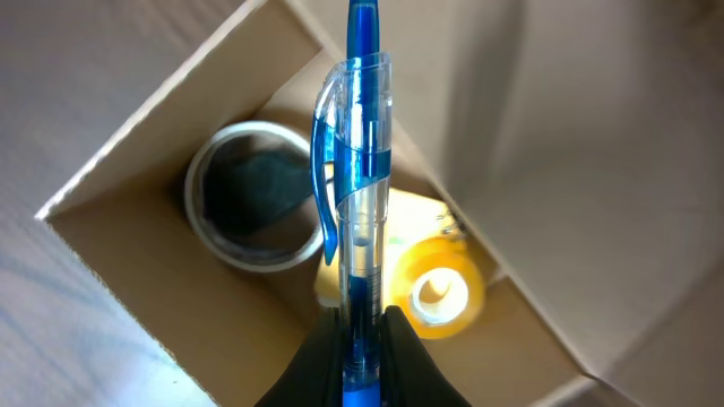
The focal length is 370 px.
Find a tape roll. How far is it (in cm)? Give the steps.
Location: (438, 283)
Opposite edges: (414, 245), (459, 331)
Size in the image = √((459 − 414)² + (331 − 245)²) = 97 px
Real size ≈ 5.7 cm
Depth = focal length × real size ÷ size in the image = 370 × 5.7 ÷ 97 = 21.7 cm
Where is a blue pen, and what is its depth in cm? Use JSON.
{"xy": [353, 111], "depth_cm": 6.5}
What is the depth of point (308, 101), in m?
0.23
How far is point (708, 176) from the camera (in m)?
0.14
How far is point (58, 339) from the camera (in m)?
0.28
